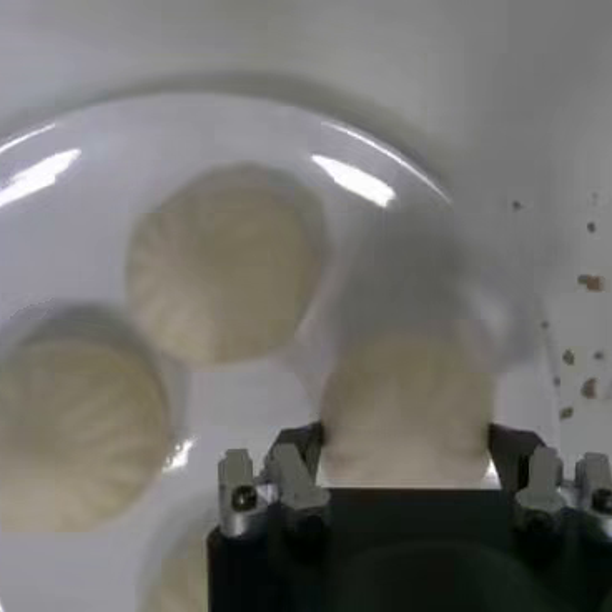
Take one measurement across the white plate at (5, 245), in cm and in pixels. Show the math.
Actual span: about 20.1 cm
Opposite edges: (52, 121), (210, 502)
Span in pixels = sqrt((210 - 52)^2 + (502 - 121)^2) = 412 px
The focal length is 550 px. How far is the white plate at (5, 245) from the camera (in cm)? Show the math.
Depth = focal length * actual span / span in pixels = 550 * 20.1 / 412 = 26.8 cm
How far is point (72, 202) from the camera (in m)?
0.263
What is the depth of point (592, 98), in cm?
33.0
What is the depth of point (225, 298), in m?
0.261
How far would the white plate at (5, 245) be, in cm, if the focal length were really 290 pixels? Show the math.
Depth = focal length * actual span / span in pixels = 290 * 20.1 / 412 = 14.1 cm
